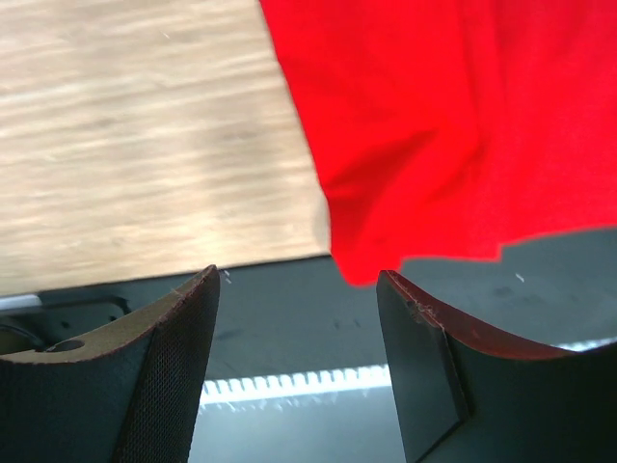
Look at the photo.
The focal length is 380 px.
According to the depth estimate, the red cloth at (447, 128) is 237 millimeters from the camera.
